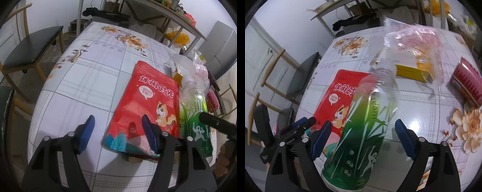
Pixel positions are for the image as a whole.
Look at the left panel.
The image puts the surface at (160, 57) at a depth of 303 millimeters.
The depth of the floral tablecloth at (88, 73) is 168 millimeters.
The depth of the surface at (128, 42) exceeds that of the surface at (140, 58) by 46 millimeters.
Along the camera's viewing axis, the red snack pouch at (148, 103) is 156 millimeters out.
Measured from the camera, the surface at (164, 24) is 1064 millimeters away.
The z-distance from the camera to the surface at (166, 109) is 165 millimeters.
